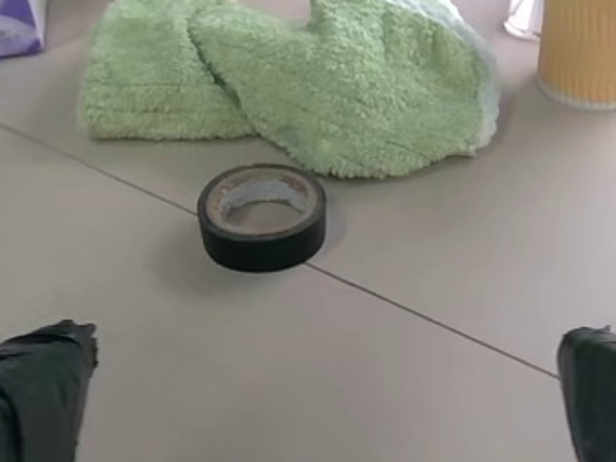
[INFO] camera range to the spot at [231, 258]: 28 cm
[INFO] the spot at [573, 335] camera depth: 10 cm
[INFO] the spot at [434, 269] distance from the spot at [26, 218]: 18 cm
